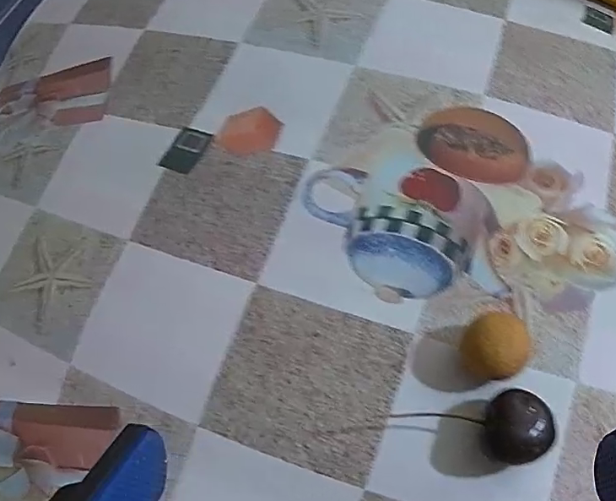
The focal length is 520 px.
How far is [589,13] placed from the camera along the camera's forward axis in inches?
9.79

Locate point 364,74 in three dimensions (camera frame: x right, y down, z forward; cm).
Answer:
(2.6, -8.7, 24.5)

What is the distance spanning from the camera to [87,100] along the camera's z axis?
0.873ft

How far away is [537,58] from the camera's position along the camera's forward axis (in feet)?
0.77

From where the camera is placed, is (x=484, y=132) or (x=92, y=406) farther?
(x=484, y=132)

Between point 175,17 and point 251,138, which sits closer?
point 251,138

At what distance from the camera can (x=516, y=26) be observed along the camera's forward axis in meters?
0.25

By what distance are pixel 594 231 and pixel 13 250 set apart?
0.27 meters

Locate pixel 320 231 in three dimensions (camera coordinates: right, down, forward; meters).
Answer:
(0.005, -0.008, 0.213)

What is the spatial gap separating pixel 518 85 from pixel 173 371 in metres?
0.20

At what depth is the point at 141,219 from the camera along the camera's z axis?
0.23 metres

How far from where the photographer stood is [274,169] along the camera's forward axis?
22.7 centimetres

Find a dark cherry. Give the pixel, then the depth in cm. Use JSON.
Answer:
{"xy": [521, 426], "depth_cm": 15.2}

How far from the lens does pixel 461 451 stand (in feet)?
0.55

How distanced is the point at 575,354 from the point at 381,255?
0.09m

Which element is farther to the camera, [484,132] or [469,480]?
[484,132]

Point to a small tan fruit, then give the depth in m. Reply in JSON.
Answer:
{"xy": [494, 345], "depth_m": 0.163}

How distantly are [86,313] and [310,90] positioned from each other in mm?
146

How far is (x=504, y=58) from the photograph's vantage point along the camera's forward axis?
0.24m
